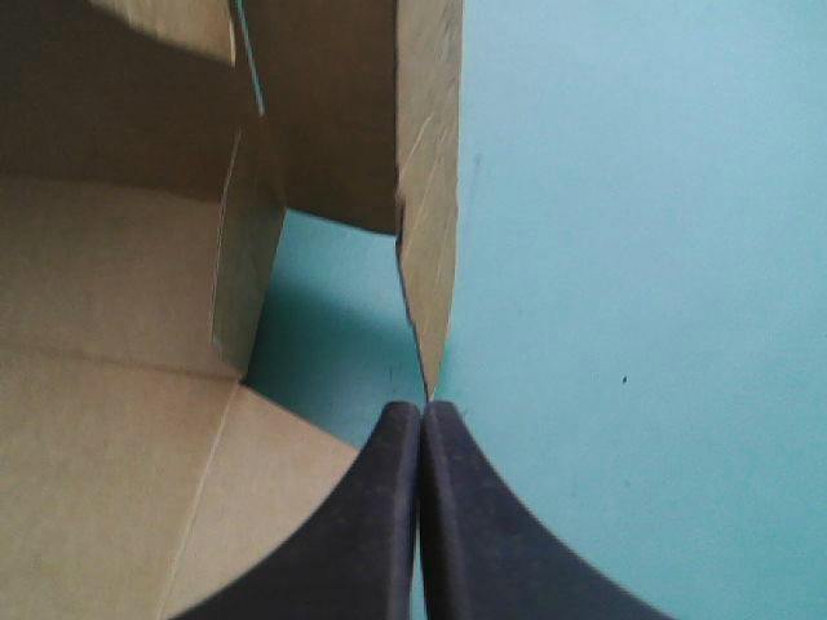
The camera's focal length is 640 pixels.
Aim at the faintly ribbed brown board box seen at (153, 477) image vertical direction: down
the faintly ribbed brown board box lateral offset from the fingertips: left by 13.1 centimeters
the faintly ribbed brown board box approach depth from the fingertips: 16.2 centimeters
